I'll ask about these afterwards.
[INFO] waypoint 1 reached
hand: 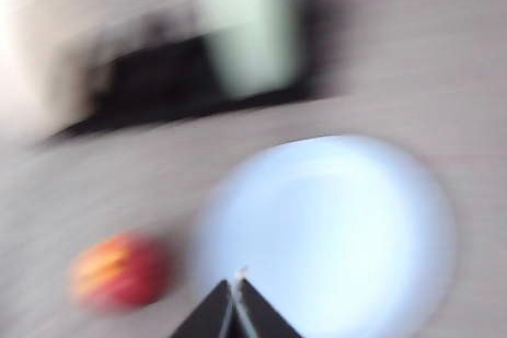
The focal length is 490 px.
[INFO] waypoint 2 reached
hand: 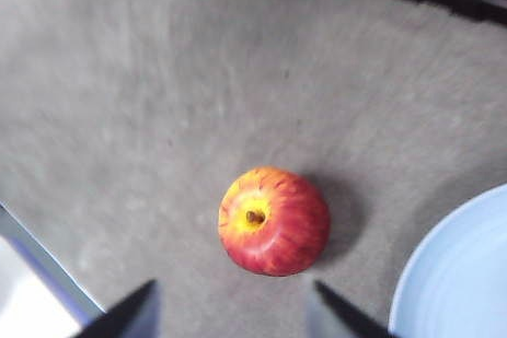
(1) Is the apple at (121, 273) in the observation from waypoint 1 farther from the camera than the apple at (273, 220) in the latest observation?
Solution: yes
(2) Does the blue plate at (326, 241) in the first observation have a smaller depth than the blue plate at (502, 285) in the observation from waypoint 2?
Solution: no
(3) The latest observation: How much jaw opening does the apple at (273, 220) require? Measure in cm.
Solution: 7.6
